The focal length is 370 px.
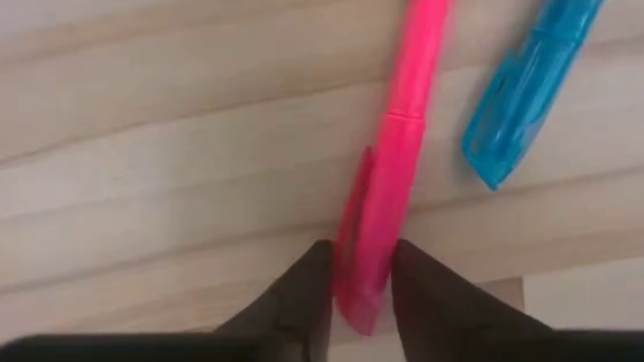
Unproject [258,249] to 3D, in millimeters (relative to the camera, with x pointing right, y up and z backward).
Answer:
(-20, -21, -115)

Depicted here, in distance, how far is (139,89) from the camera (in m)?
0.103

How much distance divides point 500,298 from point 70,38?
14.6 cm

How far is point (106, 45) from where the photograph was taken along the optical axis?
101mm

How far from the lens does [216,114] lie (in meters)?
0.105

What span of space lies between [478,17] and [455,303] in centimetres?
7.4

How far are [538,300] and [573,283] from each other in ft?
0.039

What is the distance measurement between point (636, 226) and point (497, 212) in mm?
43

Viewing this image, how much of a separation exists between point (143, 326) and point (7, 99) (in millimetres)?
79

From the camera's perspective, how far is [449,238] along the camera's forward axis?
11.2 cm

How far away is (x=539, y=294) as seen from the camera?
4.55 inches

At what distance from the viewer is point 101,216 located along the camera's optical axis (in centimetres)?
11.2

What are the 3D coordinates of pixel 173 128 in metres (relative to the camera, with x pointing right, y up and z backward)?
(-0.042, 0.015, -0.106)

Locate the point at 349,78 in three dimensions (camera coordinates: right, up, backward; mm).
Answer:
(7, 28, -102)

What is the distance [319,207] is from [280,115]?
0.029 meters

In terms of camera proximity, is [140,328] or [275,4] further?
[140,328]

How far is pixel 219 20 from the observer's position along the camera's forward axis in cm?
9.9

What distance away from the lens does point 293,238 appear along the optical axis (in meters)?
0.113

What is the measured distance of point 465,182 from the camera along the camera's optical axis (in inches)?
4.23

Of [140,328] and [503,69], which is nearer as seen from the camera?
[503,69]
